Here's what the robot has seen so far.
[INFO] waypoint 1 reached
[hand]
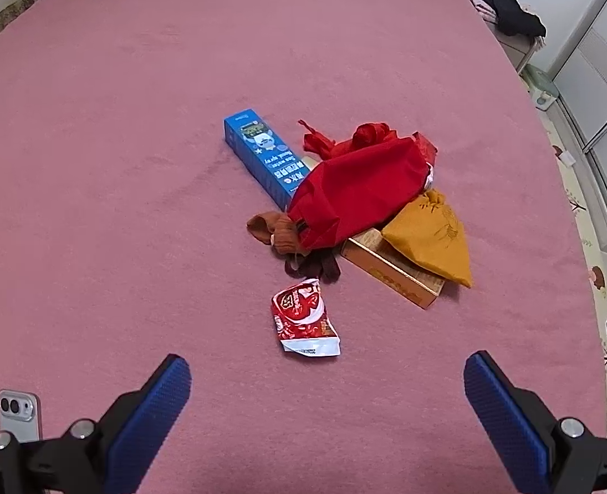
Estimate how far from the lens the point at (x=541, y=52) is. 146.1 cm
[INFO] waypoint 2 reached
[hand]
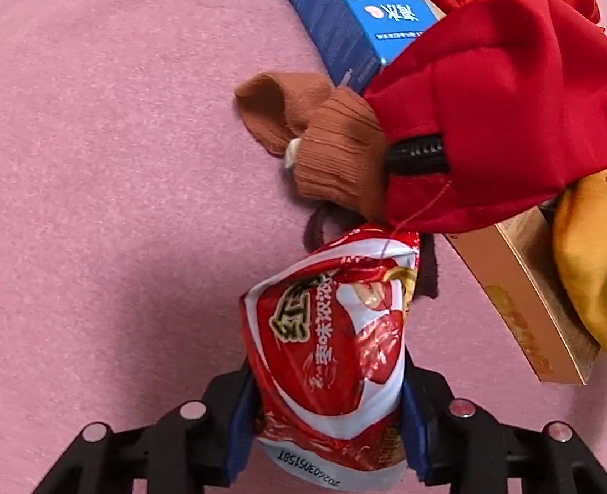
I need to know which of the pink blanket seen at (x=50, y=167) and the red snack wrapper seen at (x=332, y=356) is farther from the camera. The pink blanket
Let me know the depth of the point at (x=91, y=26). 13.9 cm
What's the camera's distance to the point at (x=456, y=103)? 7.4 cm
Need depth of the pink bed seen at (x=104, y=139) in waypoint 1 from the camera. 45.4 cm
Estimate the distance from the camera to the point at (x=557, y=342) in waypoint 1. 38.0 cm
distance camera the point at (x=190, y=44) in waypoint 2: 14.9 cm
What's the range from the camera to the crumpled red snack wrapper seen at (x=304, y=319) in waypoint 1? 32.9 cm
